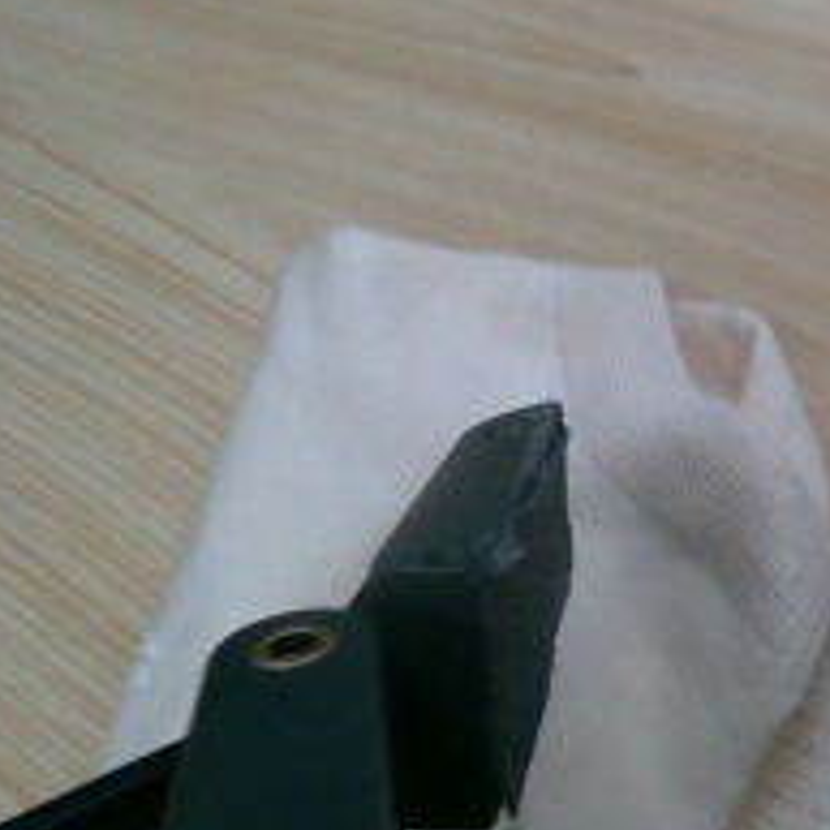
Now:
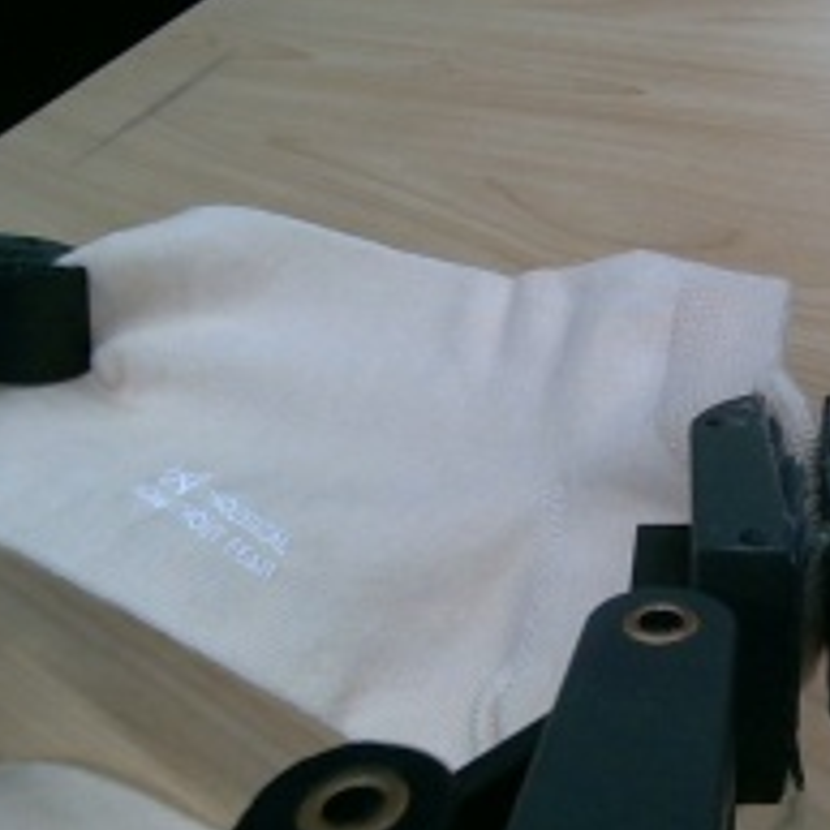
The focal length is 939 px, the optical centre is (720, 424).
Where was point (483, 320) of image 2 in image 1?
moved
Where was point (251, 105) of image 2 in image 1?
out of view
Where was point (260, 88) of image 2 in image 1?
out of view
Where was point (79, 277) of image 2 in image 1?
moved
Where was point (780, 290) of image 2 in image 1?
moved
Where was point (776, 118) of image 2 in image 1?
out of view
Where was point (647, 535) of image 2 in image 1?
on the gripper
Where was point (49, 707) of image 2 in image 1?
out of view
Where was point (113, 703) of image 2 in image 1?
out of view
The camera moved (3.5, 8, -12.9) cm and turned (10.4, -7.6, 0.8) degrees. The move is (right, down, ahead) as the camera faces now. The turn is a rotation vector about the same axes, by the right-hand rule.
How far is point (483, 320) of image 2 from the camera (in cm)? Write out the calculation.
Same point in image 1: it moved, so can't triangulate
Depth by eye ≈ 15.3 cm
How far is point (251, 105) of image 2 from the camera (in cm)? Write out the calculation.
Same point in image 1: out of view, so can't triangulate
Depth by eye ≈ 38.8 cm
